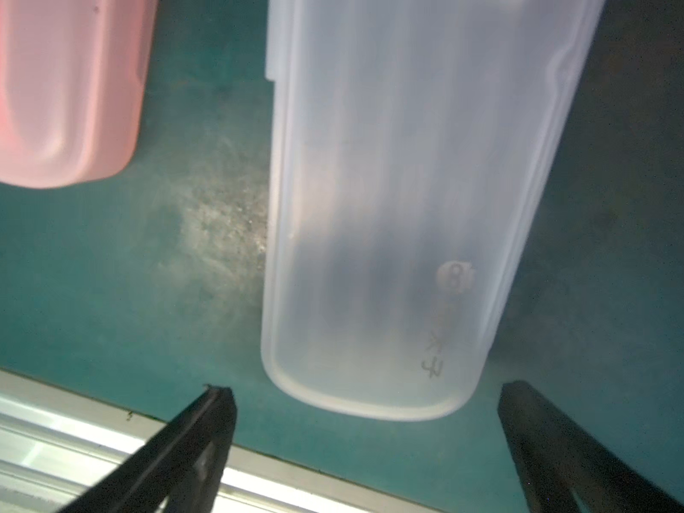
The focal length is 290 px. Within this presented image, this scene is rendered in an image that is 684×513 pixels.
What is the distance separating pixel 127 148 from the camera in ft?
0.319

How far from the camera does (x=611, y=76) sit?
0.080 meters

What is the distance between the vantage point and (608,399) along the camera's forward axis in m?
0.114

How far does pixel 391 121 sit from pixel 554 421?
0.296 ft

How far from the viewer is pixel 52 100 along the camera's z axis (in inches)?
3.27

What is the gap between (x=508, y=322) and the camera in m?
0.107

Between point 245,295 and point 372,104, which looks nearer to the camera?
point 372,104

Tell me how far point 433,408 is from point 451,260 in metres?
0.063

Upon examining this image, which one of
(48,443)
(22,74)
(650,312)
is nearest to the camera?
(22,74)

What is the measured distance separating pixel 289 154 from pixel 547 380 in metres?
0.130

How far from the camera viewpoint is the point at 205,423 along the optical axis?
0.263 ft

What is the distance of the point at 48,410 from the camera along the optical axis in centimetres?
13.6

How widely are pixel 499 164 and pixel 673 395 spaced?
11.9cm

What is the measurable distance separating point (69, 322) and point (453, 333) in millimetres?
154

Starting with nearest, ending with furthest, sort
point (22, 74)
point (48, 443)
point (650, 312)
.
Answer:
point (22, 74)
point (650, 312)
point (48, 443)

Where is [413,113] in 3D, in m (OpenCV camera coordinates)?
(0.023, -0.042, 0.088)

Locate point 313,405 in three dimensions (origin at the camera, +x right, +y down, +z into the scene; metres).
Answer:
(-0.012, 0.060, 0.127)

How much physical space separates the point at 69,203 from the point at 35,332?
0.189 ft

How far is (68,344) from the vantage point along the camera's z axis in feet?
0.420

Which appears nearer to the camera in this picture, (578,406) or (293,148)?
(293,148)

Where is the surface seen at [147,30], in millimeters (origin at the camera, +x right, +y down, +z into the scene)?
(-57, -62, 87)

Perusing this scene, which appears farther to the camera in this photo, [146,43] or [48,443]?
[48,443]

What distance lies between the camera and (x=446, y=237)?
9.9 cm
